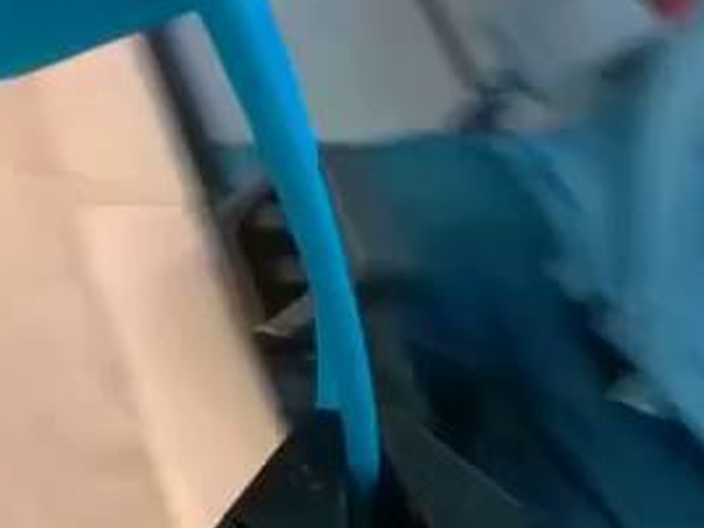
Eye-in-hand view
### Estimate how far pixel (303, 510) lies from pixel (332, 164) in the physical scene. Answer in centimeters. No need to be exact. Answer in JSON.
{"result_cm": 17}

### What's the depth to pixel (48, 132)? Answer in centimeters. No need to be exact. Answer in JSON.
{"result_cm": 25}

### How much is the distance from pixel (48, 132) to pixel (295, 353)? Answer in centimeters. No need to be exact. Answer in JSON.
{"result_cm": 10}

### So how far is pixel (19, 214) from pixel (292, 361)? Answer in centimeters. No need to be exact. Answer in JSON.
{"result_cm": 9}

### Which has the larger depth value, pixel (19, 214) or pixel (303, 510)? Answer in JSON.
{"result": "pixel (19, 214)"}

### Let me know the depth of pixel (292, 361). Answer in centimeters. No need to be exact. Answer in JSON.
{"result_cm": 25}

